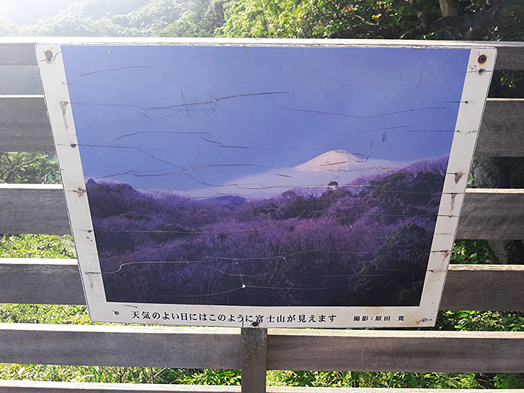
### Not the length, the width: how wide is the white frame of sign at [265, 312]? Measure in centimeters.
86.2 cm

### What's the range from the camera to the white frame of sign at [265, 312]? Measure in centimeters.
116.5 cm

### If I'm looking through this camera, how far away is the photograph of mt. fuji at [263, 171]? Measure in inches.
40.8 in

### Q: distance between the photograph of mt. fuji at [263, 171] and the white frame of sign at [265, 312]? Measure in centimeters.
34.4 cm

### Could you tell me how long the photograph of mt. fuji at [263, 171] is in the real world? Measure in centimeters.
73.9 cm

